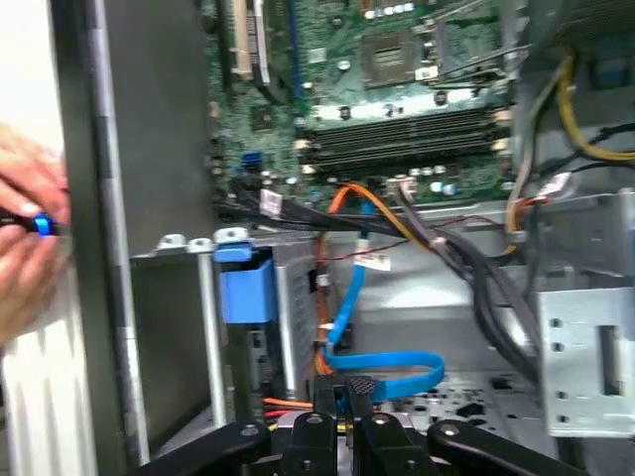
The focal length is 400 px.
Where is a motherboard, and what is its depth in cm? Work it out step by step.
Position in the image: (333, 93)
Edges: (209, 104), (509, 104)
Size in pixels = 509 - 209 = 300 px
True size ≈ 24.6 cm
Depth = focal length * true size / size in pixels = 400 * 24.6 / 300 = 32.8 cm
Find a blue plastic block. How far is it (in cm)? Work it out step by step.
Position in the image: (250, 297)
Edges: (222, 294), (276, 290)
Size in pixels = sqrt((276 - 222)^2 + (294 - 290)^2) = 54 px
True size ≈ 2.7 cm
Depth = focal length * true size / size in pixels = 400 * 2.7 / 54 = 20.0 cm
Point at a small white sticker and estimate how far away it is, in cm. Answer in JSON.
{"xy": [270, 198], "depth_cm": 26.4}
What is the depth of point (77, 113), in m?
0.197
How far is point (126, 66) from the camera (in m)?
0.219
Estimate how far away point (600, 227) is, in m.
0.175
